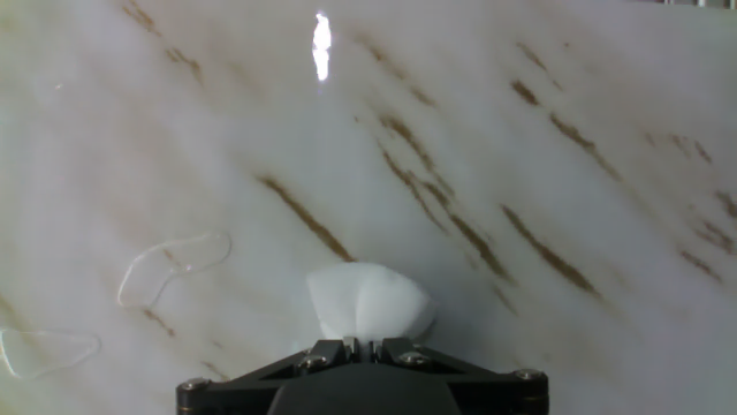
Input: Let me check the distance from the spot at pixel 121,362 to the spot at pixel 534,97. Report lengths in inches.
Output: They're about 10.9 in apart.
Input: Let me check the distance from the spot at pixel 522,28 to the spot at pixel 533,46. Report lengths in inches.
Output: They're about 0.5 in apart.
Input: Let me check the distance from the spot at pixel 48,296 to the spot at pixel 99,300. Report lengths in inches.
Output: They're about 1.1 in apart.
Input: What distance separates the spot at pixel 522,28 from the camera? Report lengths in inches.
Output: Roughly 11.9 in from the viewpoint.
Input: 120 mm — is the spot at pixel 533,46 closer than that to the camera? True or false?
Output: False.
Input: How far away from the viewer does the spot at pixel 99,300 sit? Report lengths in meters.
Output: I'd say 0.291 m.
